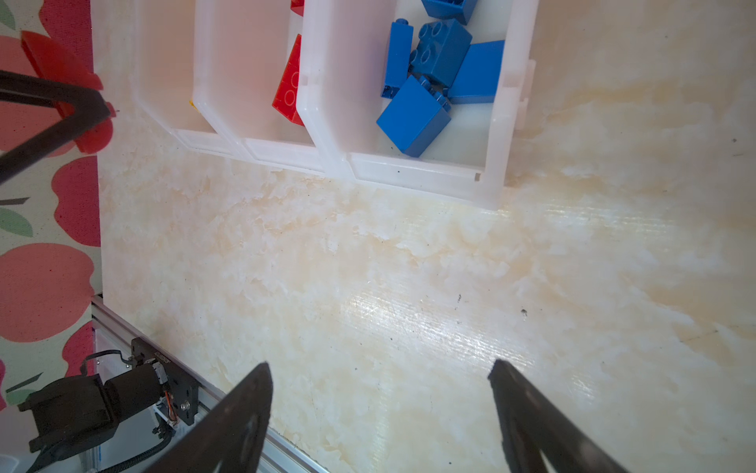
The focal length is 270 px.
(1) With respect to the gripper, is the blue lego seen at (413,120) located on the left or on the right?
Solution: Right
(2) tcp to the blue brick seen at (437,58) along the approach axis, how far
I need it in inches. No need to be exact.
Solution: Approximately 5 in
(3) Tell me how far into the scene the blue lego seen at (413,120) sits, measured from the camera. I need it in inches. No need to be exact.
Solution: Approximately 7 in
(4) Am I supposed to move up or down in my camera frame to point at the blue brick seen at (437,58)?
Solution: Up
(5) Which vertical way does the arm shift, in its camera's picture, to aim straight at the blue lego seen at (413,120)?
Solution: Up
(6) The blue brick seen at (437,58) on the left side of the tool? Yes or no?
Solution: No
